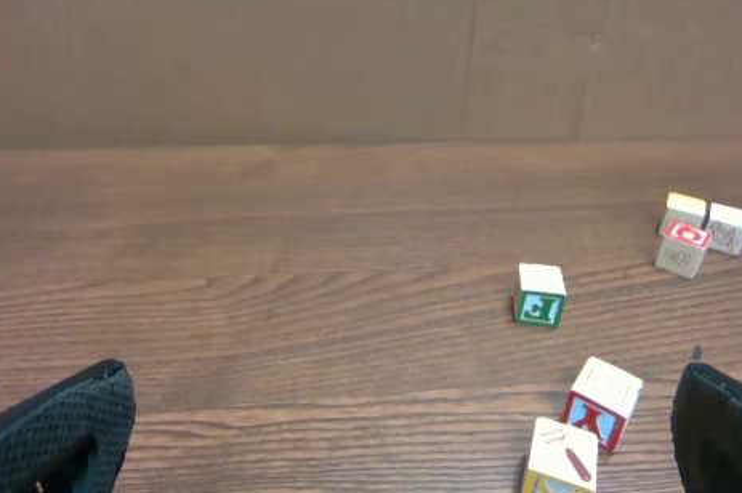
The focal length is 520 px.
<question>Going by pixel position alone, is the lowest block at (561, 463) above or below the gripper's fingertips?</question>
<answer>The lowest block at (561, 463) appears below the gripper's fingertips in the picture.</answer>
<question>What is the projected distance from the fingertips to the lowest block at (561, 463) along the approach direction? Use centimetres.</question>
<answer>8.8 cm from the fingertips.</answer>
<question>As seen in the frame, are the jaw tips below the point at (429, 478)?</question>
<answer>No.</answer>
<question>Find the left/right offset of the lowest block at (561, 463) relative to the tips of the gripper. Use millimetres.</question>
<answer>Roughly 75 mm right.</answer>
